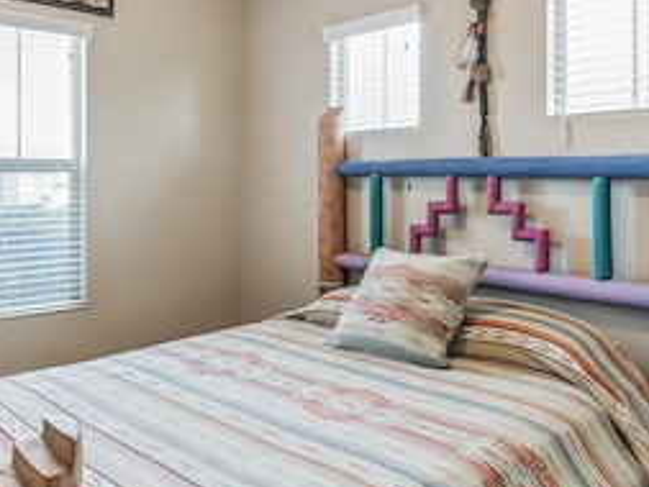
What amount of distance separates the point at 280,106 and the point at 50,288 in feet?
5.16

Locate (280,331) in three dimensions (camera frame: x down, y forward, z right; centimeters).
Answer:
(35, 287, -18)

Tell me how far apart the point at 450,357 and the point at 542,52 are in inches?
49.4

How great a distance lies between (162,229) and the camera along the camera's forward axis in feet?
12.7

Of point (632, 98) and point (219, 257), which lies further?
point (219, 257)

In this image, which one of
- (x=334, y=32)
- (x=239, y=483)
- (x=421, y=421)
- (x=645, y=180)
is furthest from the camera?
(x=334, y=32)

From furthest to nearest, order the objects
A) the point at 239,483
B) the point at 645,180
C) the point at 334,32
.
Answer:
the point at 334,32 > the point at 645,180 > the point at 239,483

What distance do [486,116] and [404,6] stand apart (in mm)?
713

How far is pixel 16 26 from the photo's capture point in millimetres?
3203

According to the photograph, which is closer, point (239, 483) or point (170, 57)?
point (239, 483)

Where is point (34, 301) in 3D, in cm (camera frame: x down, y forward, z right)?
(27, 341, -143)

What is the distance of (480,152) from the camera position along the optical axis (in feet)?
9.84

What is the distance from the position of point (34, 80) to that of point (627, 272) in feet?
8.97

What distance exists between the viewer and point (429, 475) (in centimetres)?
161

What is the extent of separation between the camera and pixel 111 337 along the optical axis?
370cm

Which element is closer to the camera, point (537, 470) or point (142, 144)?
point (537, 470)

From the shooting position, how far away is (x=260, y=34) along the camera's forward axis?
13.2 ft

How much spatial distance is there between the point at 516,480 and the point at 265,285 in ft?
8.22

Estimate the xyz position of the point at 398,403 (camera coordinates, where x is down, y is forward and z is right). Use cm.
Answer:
(45, 206, 20)

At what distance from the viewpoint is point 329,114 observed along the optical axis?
3.48m

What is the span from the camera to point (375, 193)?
333 cm

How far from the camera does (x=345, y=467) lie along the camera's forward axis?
1.63m

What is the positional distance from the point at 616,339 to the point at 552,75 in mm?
1025
